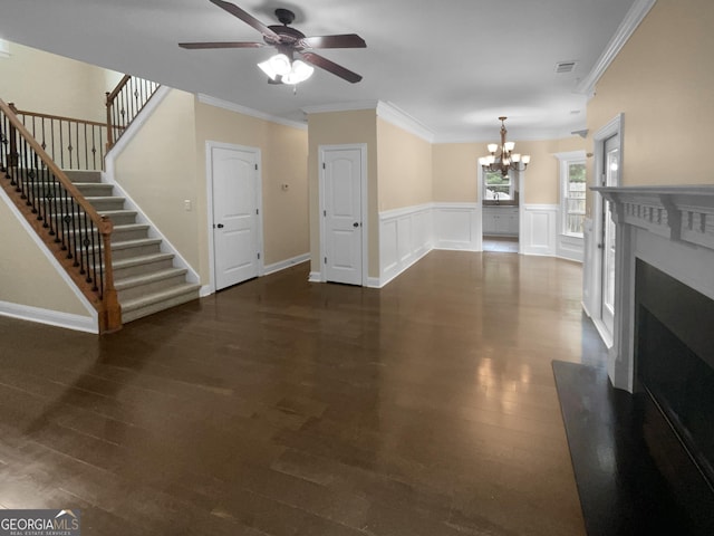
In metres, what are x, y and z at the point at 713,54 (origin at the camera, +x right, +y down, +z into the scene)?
(1.58, -0.95, 1.97)

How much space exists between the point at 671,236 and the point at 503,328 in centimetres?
261

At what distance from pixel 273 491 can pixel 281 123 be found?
6.46 meters

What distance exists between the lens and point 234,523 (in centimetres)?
189

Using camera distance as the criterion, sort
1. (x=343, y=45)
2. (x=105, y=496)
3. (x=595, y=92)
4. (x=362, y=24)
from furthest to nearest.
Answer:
(x=595, y=92)
(x=362, y=24)
(x=343, y=45)
(x=105, y=496)

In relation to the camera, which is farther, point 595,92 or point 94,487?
point 595,92

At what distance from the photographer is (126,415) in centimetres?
281

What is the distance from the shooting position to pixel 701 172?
2115mm

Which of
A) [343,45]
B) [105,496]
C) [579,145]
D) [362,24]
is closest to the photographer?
[105,496]

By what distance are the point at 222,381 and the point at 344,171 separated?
12.9ft

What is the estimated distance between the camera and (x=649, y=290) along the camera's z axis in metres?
2.70

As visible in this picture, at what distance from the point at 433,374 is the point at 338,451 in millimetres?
1220

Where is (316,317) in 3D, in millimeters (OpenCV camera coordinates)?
(-453, 552, 4953)

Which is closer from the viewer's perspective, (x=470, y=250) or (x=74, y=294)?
(x=74, y=294)

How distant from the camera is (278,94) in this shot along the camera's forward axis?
223 inches

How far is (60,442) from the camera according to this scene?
2.49 metres

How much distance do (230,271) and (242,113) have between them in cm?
232

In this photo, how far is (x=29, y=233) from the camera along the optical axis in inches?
184

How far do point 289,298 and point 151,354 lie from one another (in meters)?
2.16

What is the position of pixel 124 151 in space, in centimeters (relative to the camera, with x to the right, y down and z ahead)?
(-324, -163, 621)

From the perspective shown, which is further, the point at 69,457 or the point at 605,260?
the point at 605,260

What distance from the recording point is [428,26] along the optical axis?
133 inches

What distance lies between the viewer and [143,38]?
12.2ft
